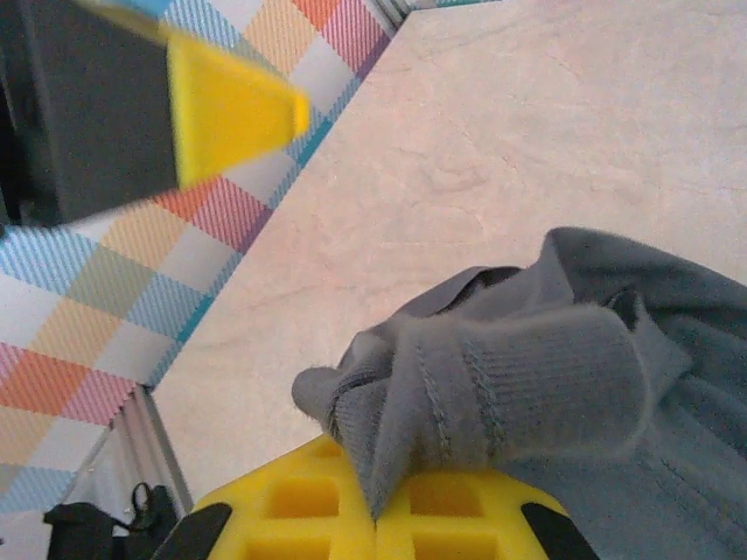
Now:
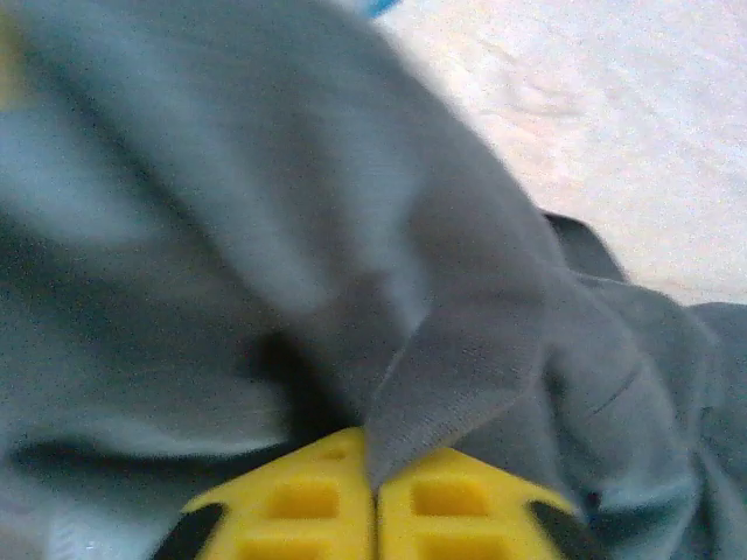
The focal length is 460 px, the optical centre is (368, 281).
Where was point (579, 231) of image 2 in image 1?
[513, 276]
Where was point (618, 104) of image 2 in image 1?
[513, 163]
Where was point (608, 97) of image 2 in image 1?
[504, 160]
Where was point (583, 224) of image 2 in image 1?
[518, 269]
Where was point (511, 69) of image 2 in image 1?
[425, 163]
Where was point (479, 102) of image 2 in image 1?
[408, 196]
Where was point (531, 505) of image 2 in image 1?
on the gripper
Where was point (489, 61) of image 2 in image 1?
[406, 162]
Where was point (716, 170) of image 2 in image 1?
[603, 189]
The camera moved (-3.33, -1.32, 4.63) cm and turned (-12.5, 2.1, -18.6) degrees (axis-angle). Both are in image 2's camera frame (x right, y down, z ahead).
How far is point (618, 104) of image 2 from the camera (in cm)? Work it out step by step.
Match in image 1: (513, 163)
Lens distortion: small
Without the rotation = (513, 163) rotated by (12.5, -2.1, 18.6) degrees = (553, 107)
Shift in x = 553 − 618 = -65 px
Pixels from centre = 553 − 368 = 185 px
Depth = (focal length × move right − pixels from centre × move ahead) ÷ shift = (460 × (-3.33) − 185 × 4.63) ÷ (-65) = (-1531.8 − 856.55) ÷ (-65) = -2388.35 ÷ (-65) = 36.7 cm
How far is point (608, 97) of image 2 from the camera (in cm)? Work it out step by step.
Match in image 1: (504, 160)
Lens distortion: small
Without the rotation = (504, 160) rotated by (12.5, -2.1, 18.6) degrees = (545, 101)
Shift in x = 545 − 608 = -63 px
Pixels from centre = 545 − 368 = 177 px
Depth = (focal length × move right − pixels from centre × move ahead) ÷ shift = (460 × (-3.33) − 177 × 4.63) ÷ (-63) = (-1531.8 − 819.51) ÷ (-63) = -2351.31 ÷ (-63) = 37.3 cm
